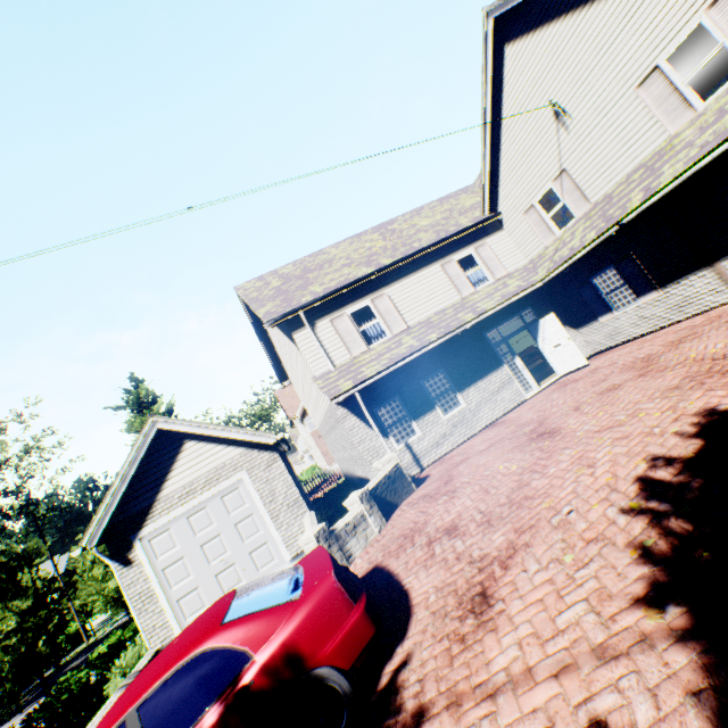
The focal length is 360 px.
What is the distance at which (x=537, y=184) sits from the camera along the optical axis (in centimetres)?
1313

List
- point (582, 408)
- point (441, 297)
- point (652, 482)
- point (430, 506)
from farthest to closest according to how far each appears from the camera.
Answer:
1. point (441, 297)
2. point (582, 408)
3. point (430, 506)
4. point (652, 482)

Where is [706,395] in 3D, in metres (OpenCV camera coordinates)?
(4.69, 0.43, 4.98)

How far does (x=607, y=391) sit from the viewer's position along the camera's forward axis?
8102 mm

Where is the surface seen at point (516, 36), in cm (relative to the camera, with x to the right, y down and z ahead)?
(477, -1020, 1135)

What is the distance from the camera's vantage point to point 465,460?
983 centimetres

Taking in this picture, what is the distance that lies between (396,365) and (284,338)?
18.4 feet

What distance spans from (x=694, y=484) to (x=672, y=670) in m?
1.91

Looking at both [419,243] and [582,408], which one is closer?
[582,408]

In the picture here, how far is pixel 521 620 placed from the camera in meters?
3.21

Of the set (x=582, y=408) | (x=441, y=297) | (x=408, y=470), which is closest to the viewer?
(x=582, y=408)

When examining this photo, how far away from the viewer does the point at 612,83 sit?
984 centimetres

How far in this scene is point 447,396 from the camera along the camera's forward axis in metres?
13.4

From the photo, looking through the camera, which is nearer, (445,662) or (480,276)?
(445,662)

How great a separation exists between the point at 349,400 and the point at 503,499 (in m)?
7.39

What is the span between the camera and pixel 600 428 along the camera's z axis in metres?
6.03

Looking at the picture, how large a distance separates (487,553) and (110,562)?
10814 mm

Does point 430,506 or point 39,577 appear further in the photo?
point 39,577

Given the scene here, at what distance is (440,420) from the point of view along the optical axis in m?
12.8

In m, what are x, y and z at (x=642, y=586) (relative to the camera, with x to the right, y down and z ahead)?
(2.11, 1.69, 2.77)

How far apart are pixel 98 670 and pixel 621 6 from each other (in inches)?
946

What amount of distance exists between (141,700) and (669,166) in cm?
1362

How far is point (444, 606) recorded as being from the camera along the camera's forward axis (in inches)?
158
